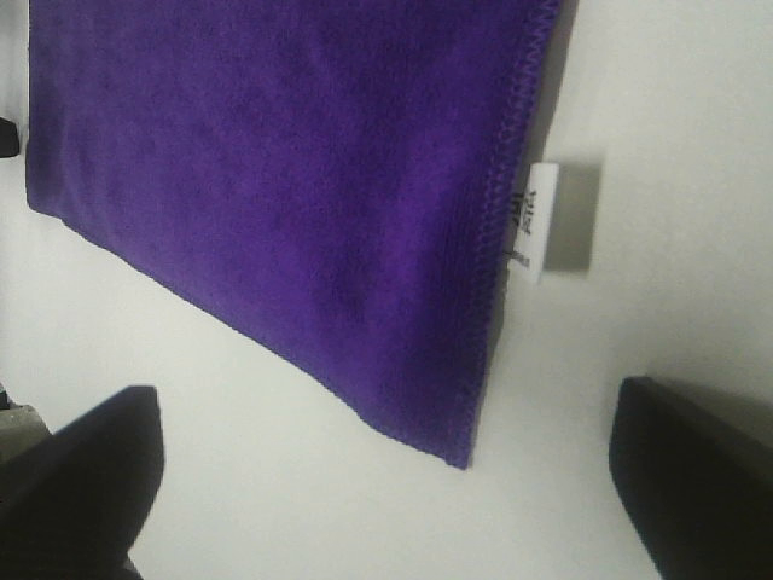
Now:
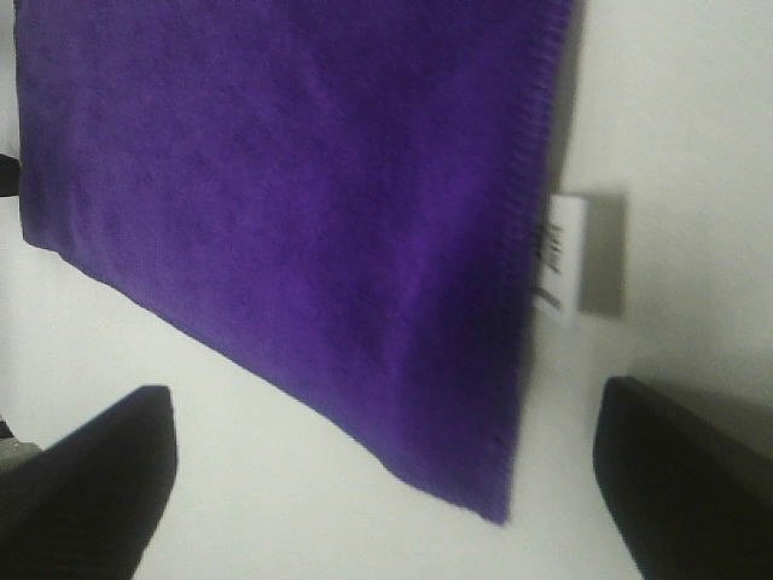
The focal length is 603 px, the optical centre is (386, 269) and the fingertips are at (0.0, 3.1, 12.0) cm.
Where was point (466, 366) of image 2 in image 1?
[443, 322]
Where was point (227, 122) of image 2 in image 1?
[231, 93]
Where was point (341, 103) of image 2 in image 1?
[341, 75]
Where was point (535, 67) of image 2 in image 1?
[527, 43]
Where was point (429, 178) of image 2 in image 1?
[419, 147]
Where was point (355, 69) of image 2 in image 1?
[357, 43]
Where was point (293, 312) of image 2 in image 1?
[283, 276]
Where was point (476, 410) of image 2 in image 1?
[449, 362]
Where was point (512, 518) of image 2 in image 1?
[474, 463]
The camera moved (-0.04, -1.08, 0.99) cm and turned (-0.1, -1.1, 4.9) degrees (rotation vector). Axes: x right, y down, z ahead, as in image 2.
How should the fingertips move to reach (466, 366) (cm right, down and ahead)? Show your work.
In image 1: (443, 322)
Lens distortion: small
With the camera's turn undone = (443, 322) rotated by (0.1, 1.1, -4.9) degrees = (459, 315)
Shift in y = 315 - 366 = -51 px
Pixels from centre = 315 - 269 = 46 px
Depth = (focal length * move down - pixels from centre * move ahead) / shift = (603 * (-1.08) - 46 * 0.99) / (-51) = (-651.24 - 45.54) / (-51) = -696.78 / (-51) = 13.7 cm
Right of the camera = (x - centre x) * depth / focal length = (466 - 386) * 13.7 / 603 = 1.8 cm
Down from the camera = (y - centre y) * depth / focal length = (366 - 269) * 13.7 / 603 = 2.2 cm
Offset = (right, down, depth) - fingertips = (1.8, 2.2, 13.7) - (0.0, 3.1, 12.0) = (1.8, -0.9, 1.7) cm
Between the fingers? no
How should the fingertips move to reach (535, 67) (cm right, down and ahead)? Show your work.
In image 1: (527, 43)
Lens distortion: small
With the camera's turn undone = (527, 43) rotated by (0.1, 1.1, -4.9) degrees = (519, 29)
Shift in y = 29 - 67 = -38 px
Pixels from centre = 29 - 269 = -240 px
Depth = (focal length * move down - pixels from centre * move ahead) / shift = (603 * (-1.08) - (-240) * 0.99) / (-38) = (-651.24 - (-237.6)) / (-38) = -413.64 / (-38) = 10.9 cm
Right of the camera = (x - centre x) * depth / focal length = (535 - 386) * 10.9 / 603 = 2.7 cm
Down from the camera = (y - centre y) * depth / focal length = (67 - 269) * 10.9 / 603 = -3.7 cm
Offset = (right, down, depth) - fingertips = (2.7, -3.7, 10.9) - (0.0, 3.1, 12.0) = (2.7, -6.8, -1.1) cm
Between the fingers? no
